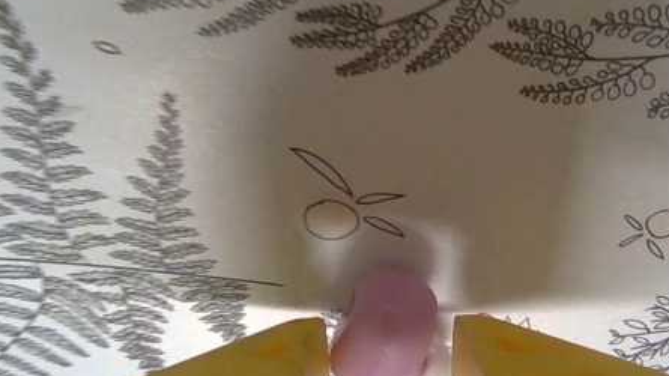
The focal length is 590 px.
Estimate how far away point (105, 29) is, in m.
0.078
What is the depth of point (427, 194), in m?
0.090
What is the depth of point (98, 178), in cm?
8.9
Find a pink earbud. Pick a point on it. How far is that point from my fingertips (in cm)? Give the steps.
Where the fingertips would meet: at (390, 343), depth ≈ 9.3 cm
Pink earbud: at (387, 334), depth ≈ 9.1 cm
Ahead = object depth − fingertip depth = 9.1 − 9.3 = -0.2 cm
Right of the fingertips ≈ -0.1 cm
Down from the fingertips ≈ -0.2 cm
Distance = √(ahead² + right² + down²) = √((-0.2)² + (-0.1)² + (-0.2)²) = 0.3 cm
